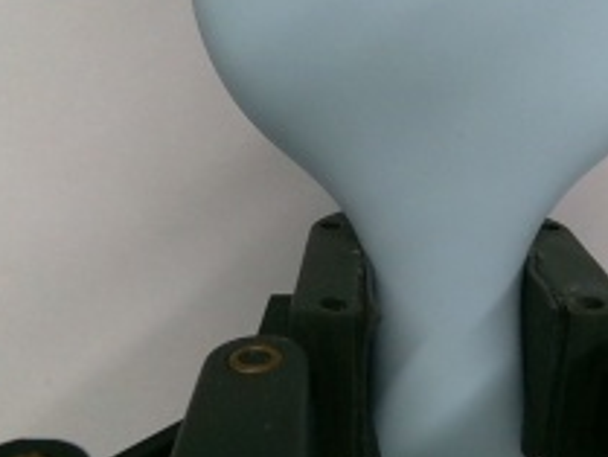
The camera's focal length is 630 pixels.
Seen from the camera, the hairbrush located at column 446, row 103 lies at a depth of 0.079 m.
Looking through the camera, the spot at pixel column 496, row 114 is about 0.080 m away.
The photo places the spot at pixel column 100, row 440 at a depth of 0.151 m.
